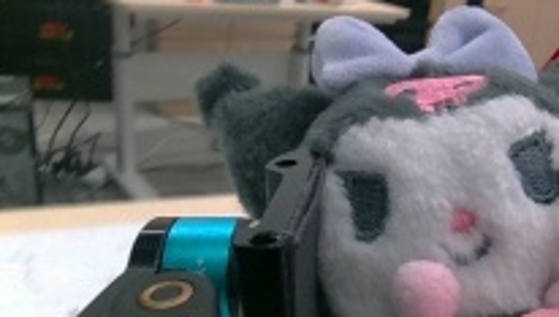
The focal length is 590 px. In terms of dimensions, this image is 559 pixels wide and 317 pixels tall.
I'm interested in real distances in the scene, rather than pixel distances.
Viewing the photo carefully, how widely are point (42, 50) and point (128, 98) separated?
1034 mm

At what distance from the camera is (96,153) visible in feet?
6.897

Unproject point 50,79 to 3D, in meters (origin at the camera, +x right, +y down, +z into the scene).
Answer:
(-0.939, -0.330, 2.701)

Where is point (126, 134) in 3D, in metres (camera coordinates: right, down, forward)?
(-0.436, -0.071, 1.846)

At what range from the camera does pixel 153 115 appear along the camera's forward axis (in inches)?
101.25

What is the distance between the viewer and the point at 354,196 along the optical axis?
8.1cm

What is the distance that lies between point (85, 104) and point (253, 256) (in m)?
2.768

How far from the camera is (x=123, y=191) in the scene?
189.8cm

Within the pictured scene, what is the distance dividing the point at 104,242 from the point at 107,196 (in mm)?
1568

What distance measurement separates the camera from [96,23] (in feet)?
8.623

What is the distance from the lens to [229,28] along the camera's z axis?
220.9 cm

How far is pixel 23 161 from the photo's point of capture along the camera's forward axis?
161.0cm

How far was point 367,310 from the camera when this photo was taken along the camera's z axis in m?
0.076

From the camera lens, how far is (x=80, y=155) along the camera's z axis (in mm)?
2064

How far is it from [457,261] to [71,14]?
2.743 m

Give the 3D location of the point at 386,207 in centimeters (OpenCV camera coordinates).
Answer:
(1.4, 0.7, 7.8)

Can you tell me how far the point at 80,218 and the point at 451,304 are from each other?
38.4 centimetres
